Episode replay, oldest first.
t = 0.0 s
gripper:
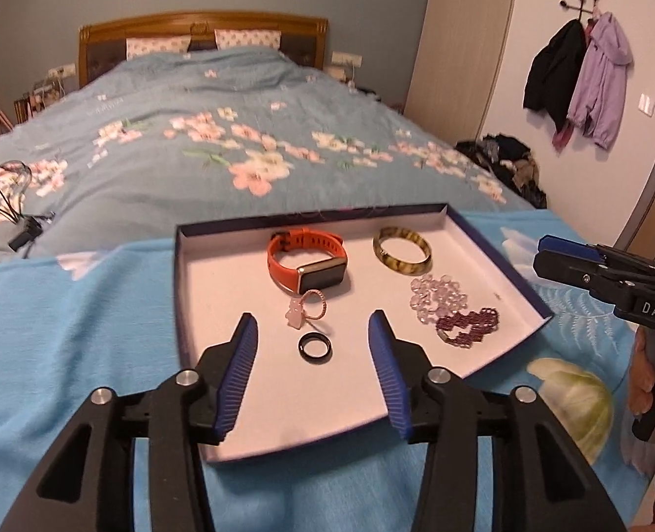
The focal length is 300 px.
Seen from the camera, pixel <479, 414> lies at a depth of 6.8 centimetres.
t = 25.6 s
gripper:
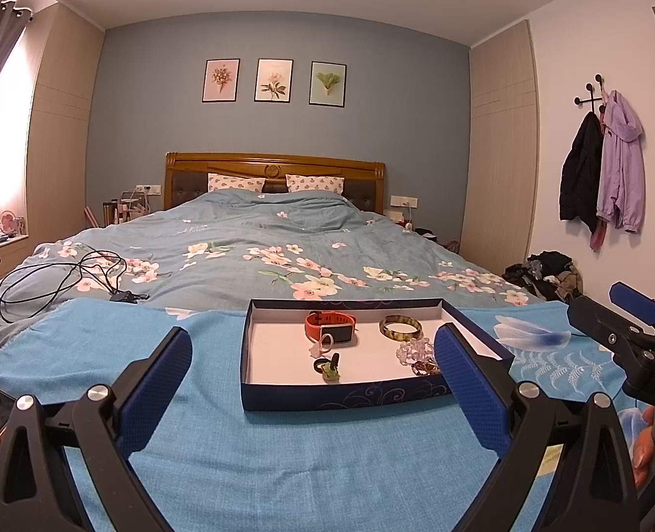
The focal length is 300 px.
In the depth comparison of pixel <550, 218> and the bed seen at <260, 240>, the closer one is the bed seen at <260, 240>.
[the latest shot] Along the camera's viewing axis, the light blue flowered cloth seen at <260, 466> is 18.6 centimetres out.
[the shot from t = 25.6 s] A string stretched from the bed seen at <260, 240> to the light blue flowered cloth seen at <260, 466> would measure 89.1 centimetres.
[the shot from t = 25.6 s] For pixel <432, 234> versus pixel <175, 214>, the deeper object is pixel <432, 234>.
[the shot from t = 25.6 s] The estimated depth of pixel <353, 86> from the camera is 221.6 centimetres.
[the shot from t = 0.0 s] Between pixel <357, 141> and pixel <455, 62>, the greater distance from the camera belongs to pixel <455, 62>.
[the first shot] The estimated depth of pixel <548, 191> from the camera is 135.3 centimetres.
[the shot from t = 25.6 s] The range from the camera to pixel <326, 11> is 192.8 centimetres.
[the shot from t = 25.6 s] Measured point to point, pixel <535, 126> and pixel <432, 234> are 130.5 centimetres apart.
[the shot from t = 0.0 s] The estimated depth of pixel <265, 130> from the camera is 74.3 centimetres.
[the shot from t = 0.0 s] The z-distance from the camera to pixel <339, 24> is 173.2 centimetres.
